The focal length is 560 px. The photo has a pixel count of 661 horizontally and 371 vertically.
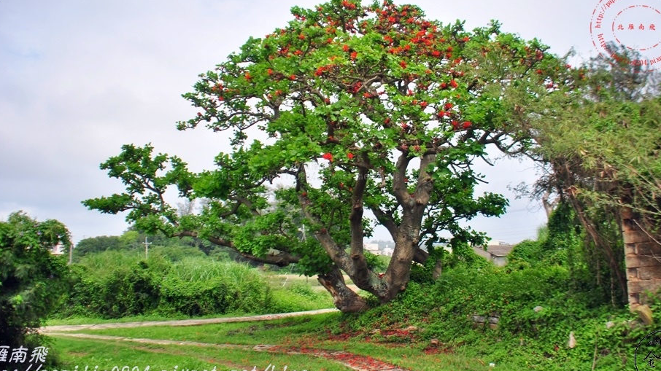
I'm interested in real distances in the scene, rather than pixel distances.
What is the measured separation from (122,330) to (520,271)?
1072cm

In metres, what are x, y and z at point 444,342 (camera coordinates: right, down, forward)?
(2.08, 2.86, 10.18)

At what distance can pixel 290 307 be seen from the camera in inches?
824

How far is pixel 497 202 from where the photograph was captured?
40.0ft

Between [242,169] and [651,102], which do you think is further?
[242,169]

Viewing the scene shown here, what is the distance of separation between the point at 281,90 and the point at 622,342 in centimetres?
687

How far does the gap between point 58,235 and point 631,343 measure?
7946mm

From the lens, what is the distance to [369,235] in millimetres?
13716

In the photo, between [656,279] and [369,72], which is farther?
[369,72]

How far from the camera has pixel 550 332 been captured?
8.51 m

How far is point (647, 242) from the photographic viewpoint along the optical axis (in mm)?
7551

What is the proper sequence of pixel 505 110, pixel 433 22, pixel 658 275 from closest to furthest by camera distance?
pixel 658 275 → pixel 505 110 → pixel 433 22

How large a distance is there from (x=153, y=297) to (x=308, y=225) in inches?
415

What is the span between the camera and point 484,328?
9.97 m

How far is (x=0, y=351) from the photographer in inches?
300

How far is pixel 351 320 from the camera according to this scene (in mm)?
12628

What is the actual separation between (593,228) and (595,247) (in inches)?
15.5

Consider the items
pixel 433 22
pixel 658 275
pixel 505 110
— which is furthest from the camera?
pixel 433 22

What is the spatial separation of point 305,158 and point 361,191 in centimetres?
215

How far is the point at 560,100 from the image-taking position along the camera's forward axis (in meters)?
8.98

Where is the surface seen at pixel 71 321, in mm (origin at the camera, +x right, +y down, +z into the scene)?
(-8676, 4575, 18707)

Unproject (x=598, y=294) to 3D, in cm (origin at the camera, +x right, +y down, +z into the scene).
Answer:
(414, 169, 863)

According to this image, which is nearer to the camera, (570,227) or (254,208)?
(570,227)
